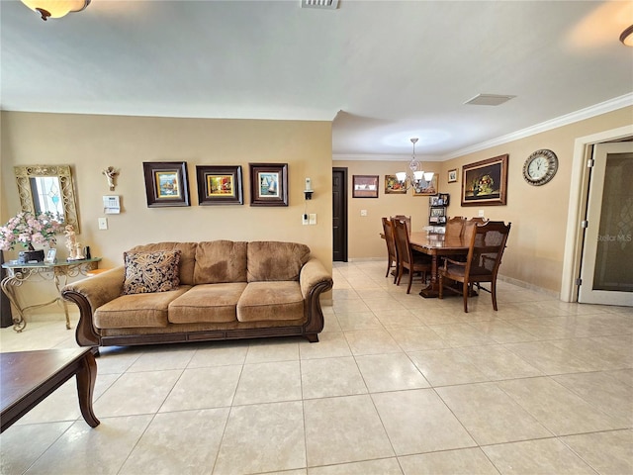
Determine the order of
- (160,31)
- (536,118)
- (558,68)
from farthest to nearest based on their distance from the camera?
(536,118)
(558,68)
(160,31)

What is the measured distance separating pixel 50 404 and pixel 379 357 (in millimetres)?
2283

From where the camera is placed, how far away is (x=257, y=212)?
3039 mm

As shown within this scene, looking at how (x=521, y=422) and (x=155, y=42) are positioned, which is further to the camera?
(x=155, y=42)

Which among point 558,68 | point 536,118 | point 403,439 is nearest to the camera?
point 403,439

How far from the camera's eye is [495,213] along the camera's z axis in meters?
4.40

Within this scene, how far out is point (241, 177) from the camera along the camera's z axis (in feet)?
9.67

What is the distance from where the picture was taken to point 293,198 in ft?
10.1

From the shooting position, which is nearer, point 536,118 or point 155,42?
point 155,42

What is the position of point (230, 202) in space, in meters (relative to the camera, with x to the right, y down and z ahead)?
(-1.01, -0.42, 2.97)

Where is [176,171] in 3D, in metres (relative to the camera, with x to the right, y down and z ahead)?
(-1.60, -0.75, 2.87)

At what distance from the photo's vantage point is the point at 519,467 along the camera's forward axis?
119cm

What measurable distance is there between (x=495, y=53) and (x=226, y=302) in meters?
2.87

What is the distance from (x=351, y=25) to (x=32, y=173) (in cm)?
349

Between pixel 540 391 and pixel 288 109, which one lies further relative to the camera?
pixel 288 109

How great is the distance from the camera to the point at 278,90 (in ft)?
7.88

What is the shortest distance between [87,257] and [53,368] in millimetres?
1991

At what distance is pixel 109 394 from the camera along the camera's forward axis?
1709 millimetres

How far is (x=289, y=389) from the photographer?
1.73m

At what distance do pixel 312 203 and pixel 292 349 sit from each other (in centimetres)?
168

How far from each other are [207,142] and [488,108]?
3278 mm

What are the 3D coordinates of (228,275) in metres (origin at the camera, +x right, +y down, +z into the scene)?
(-0.96, 0.42, 2.76)

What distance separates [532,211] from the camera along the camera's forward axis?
372cm
